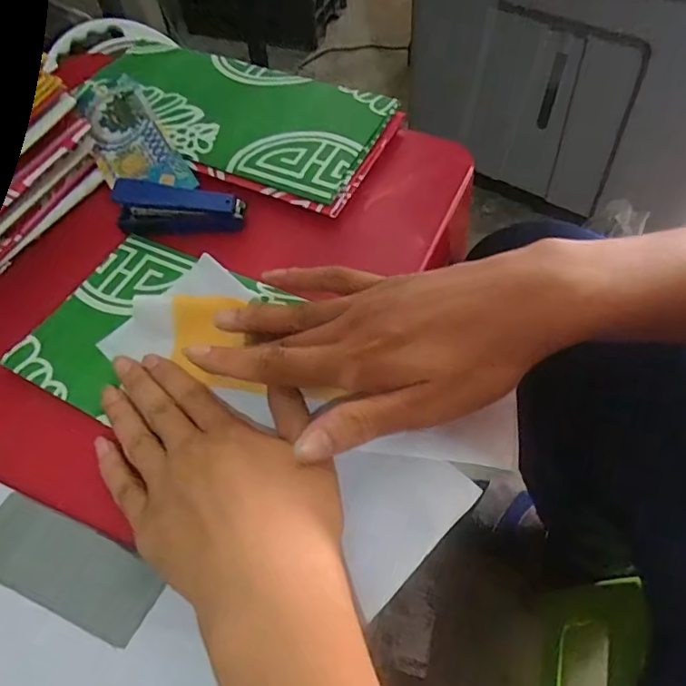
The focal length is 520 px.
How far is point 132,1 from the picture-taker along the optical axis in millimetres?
1366

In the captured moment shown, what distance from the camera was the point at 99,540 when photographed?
27.0 centimetres

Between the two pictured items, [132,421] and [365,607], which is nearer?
[365,607]

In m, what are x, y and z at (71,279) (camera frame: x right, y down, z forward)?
(-0.212, -0.050, 0.408)

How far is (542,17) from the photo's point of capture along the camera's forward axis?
75.8 cm

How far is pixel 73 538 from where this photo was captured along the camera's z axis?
27.0 centimetres

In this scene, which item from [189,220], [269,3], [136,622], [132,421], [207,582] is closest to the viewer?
[207,582]

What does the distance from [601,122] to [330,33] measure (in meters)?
0.890

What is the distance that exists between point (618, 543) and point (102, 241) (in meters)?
0.659

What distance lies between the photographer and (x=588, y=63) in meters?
0.802

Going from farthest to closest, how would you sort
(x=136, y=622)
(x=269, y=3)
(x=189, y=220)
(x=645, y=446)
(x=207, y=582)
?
1. (x=269, y=3)
2. (x=645, y=446)
3. (x=189, y=220)
4. (x=136, y=622)
5. (x=207, y=582)

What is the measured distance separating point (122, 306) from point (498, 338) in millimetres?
250

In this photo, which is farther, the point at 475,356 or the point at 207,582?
the point at 475,356

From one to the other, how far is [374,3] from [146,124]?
4.391ft

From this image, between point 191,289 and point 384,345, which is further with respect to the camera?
point 191,289

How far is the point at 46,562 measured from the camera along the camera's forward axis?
263mm

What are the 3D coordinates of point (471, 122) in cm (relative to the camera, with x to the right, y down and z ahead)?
(25.0, -42.8, 101.8)

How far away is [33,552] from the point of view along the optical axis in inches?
10.48

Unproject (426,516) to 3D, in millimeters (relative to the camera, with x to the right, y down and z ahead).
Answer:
(41, 86, 260)

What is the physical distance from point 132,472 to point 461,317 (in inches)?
7.45

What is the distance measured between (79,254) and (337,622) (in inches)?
13.69

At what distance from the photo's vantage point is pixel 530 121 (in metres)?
0.974

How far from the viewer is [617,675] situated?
62.2 cm
